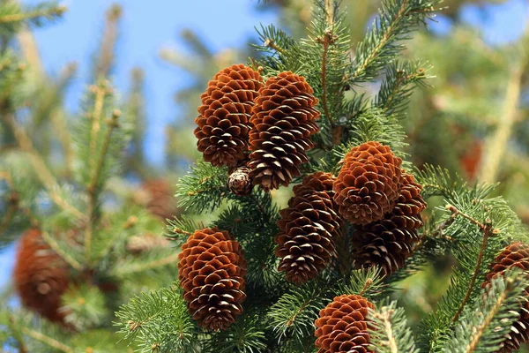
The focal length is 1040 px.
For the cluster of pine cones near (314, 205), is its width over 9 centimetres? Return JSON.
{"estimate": true}
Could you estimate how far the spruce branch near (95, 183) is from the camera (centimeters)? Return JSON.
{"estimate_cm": 109.1}
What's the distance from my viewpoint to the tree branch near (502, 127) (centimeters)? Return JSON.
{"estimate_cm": 138.3}
